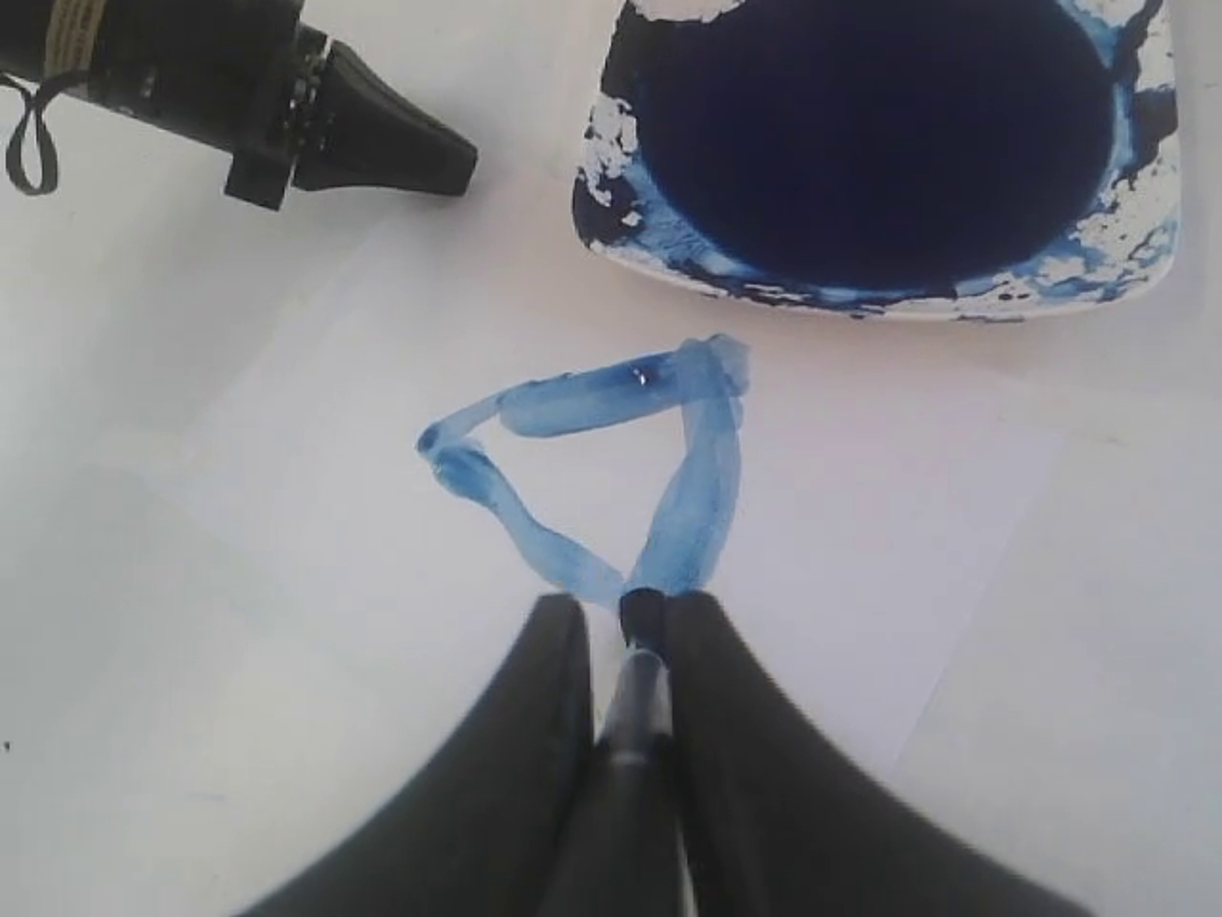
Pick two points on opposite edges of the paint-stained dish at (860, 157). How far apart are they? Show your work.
True span ≈ 23.5 cm
Edge pixels: (583, 160), (1179, 160)
Apparent span = 1179 − 583 = 596 px
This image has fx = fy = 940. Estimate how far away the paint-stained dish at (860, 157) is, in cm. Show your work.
Depth = focal length × true span ÷ apparent span = 940 × 23.5 ÷ 596 = 37.1 cm
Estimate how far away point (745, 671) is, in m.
0.095
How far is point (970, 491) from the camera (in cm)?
32.8
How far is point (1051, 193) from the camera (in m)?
0.372
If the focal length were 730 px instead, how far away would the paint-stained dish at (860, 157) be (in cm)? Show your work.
Depth = focal length × true span ÷ apparent span = 730 × 23.5 ÷ 596 = 28.8 cm
